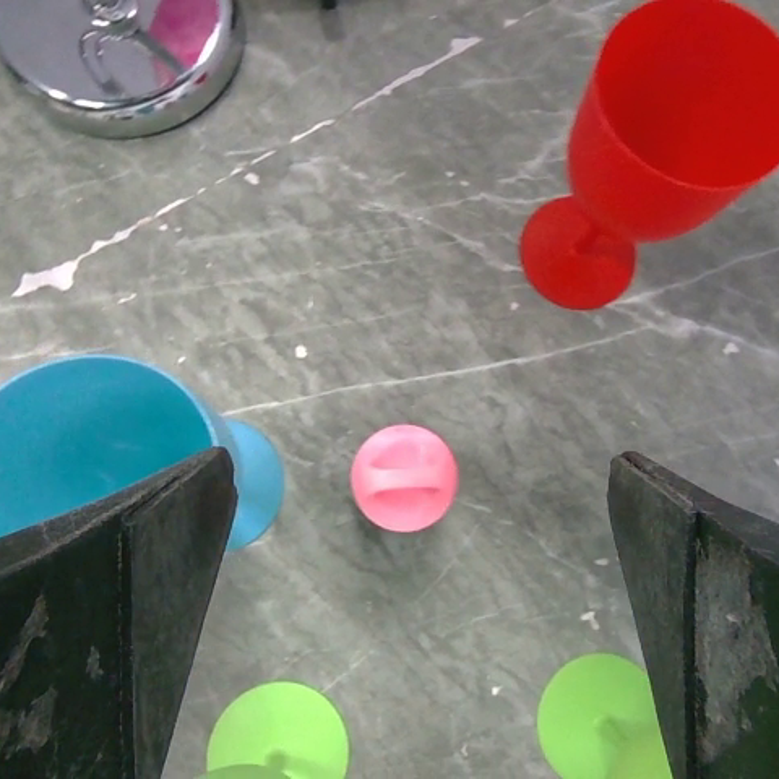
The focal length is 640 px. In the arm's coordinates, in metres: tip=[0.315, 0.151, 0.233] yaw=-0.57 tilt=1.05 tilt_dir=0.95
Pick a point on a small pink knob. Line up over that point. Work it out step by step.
Small pink knob: at (403, 471)
Where the gripper would land: (414, 469)
Error right in the picture ≈ -0.004 m
Error up in the picture ≈ 0.000 m
Picture right, in the arm's axes = (cos(yaw), sin(yaw)) = (cos(-0.57), sin(-0.57)) = (0.842, -0.540)
Picture up, in the arm's axes = (-sin(yaw), cos(yaw)) = (0.540, 0.842)
Move = error right × picture right + error up × picture up = -0.004 × (0.842, -0.540) + 0.000 × (0.540, 0.842) = (-0.003, 0.002) m
New position = tip + move = (0.315, 0.151) + (-0.003, 0.002) = (0.312, 0.153) m
Length of the move = √((-0.003)² + 0.002²) = 0.004 m
Lined up to begin with (within 0.02 m)? 0.004 < 0.02, so yes
